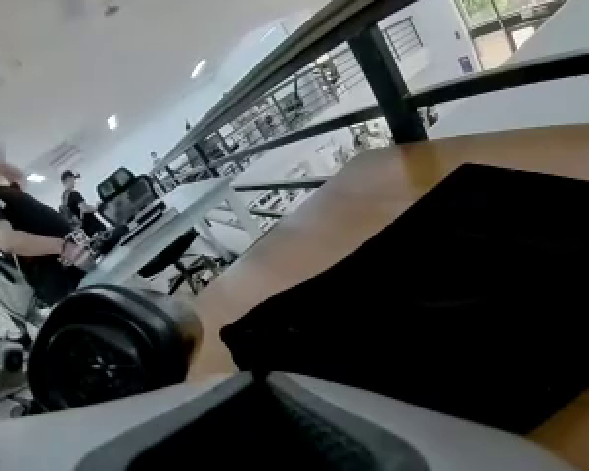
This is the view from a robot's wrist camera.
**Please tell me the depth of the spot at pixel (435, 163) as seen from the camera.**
16.8 inches

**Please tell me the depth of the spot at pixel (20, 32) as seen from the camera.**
94.5 inches

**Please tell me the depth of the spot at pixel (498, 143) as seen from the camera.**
14.5 inches

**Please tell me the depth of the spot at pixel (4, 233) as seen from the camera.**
40.5 inches

